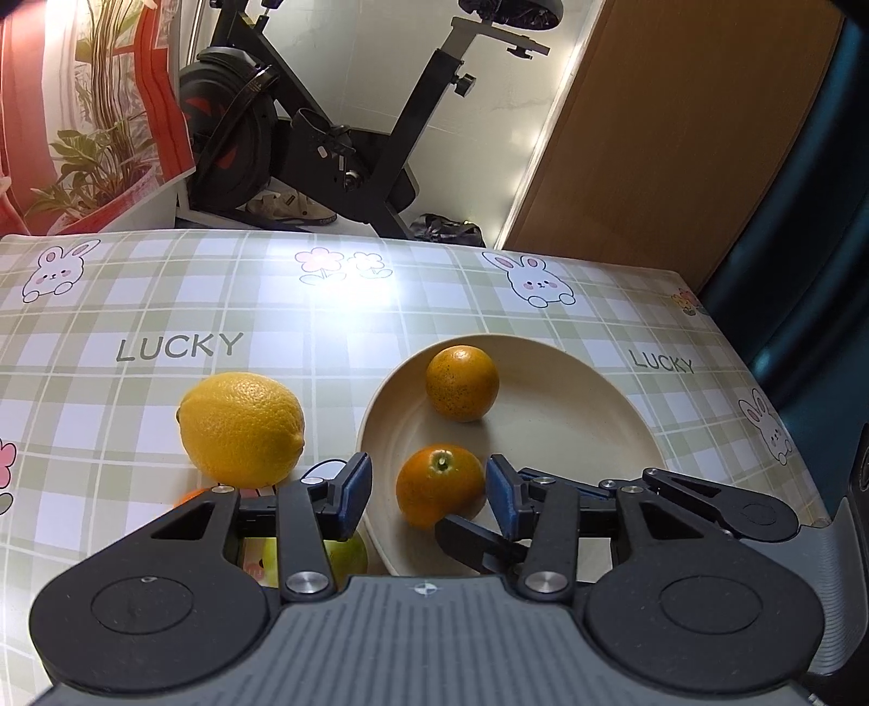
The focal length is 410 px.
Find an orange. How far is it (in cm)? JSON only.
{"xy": [463, 383], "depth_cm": 20.7}
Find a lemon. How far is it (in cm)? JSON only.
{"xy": [243, 422], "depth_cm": 15.2}
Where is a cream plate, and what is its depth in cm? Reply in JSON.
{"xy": [556, 417], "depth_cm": 25.0}
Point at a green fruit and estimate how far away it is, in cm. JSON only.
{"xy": [348, 557], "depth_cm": 14.0}
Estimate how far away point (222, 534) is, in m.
0.070
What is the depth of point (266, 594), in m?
0.057
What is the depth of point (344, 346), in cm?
25.3
